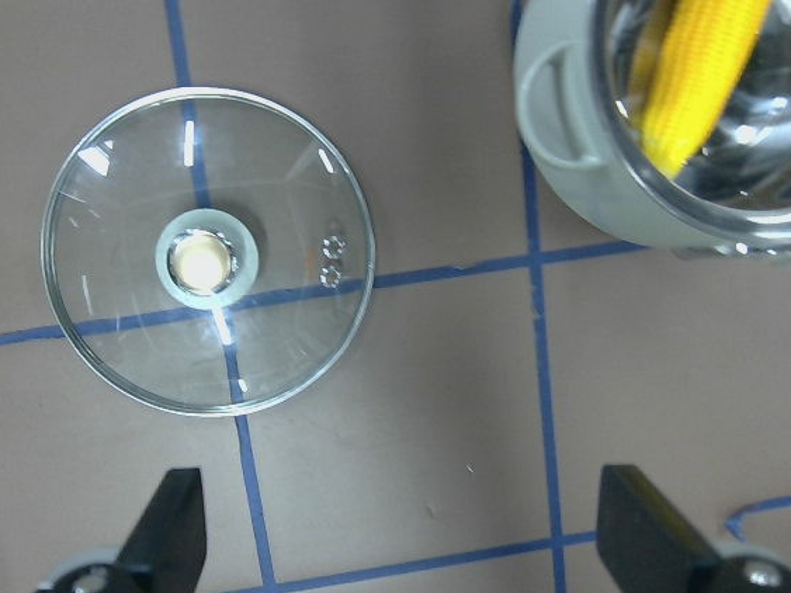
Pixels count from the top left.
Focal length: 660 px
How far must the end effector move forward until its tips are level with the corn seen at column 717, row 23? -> Roughly 28.6 cm
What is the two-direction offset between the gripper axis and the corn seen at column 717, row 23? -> 20.5 cm to the right, then 16.9 cm up
